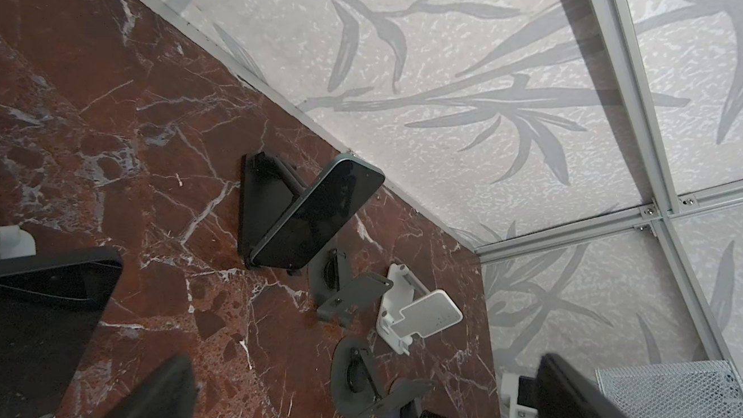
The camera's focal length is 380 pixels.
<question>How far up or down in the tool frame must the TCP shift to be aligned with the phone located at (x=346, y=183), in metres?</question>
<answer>0.091 metres down.</answer>
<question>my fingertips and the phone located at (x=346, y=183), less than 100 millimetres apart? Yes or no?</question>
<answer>No.</answer>
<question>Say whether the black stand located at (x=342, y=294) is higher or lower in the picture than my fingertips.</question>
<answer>Higher.</answer>
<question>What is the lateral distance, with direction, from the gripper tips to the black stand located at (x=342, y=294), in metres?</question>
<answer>0.022 metres to the left.</answer>
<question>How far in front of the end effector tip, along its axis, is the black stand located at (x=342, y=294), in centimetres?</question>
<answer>26.5 centimetres.</answer>
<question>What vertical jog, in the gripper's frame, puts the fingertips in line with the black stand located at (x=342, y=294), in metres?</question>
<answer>0.237 metres down.</answer>
